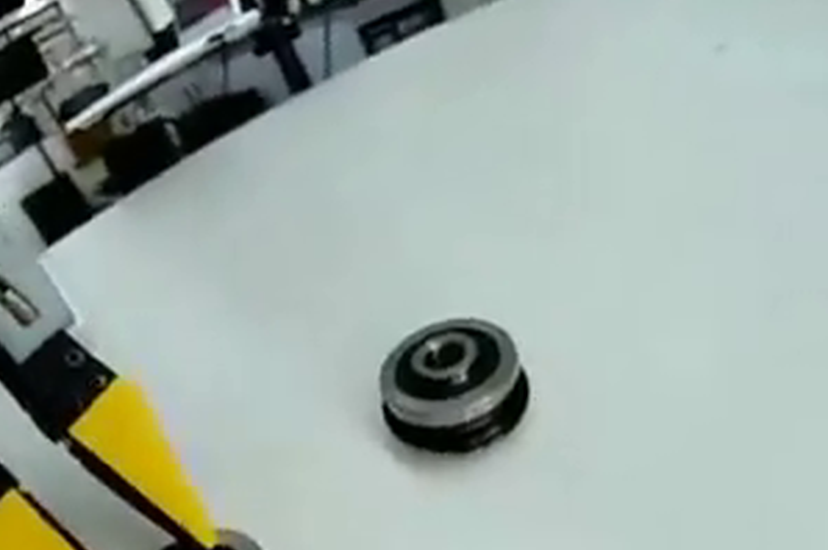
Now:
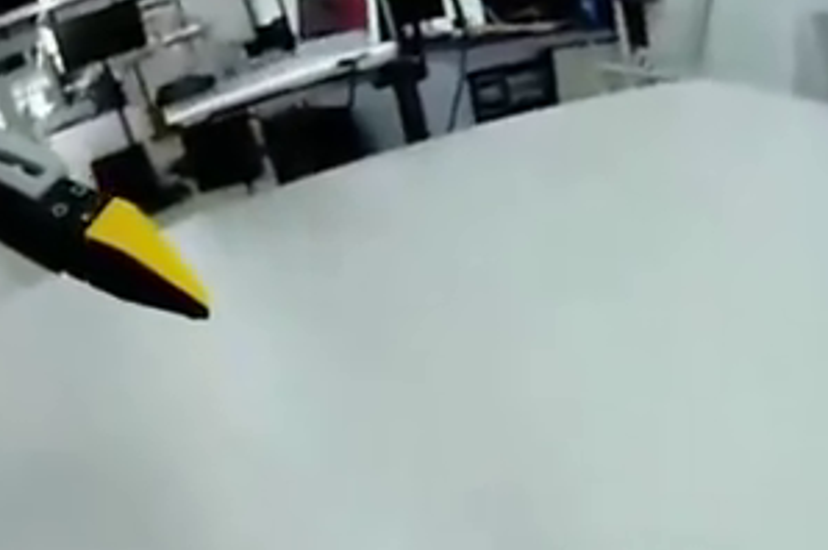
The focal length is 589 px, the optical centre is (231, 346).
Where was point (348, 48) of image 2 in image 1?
[217, 25]
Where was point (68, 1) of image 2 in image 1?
out of view
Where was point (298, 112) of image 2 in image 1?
[204, 103]
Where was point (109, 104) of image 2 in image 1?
[26, 140]
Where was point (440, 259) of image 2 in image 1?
[315, 173]
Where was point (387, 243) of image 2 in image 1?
[271, 174]
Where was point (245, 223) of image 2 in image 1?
[153, 196]
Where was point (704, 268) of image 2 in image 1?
[551, 115]
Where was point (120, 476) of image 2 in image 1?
hidden
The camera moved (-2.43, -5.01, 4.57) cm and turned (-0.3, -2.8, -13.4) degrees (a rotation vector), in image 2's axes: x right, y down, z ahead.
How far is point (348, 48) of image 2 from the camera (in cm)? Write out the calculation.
Match in image 1: (217, 25)
Lens distortion: too large to triangulate
Estimated depth ~ 58.9 cm
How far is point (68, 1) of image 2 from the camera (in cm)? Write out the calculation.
Match in image 1: out of view, so can't triangulate
Estimated depth ~ 382.2 cm
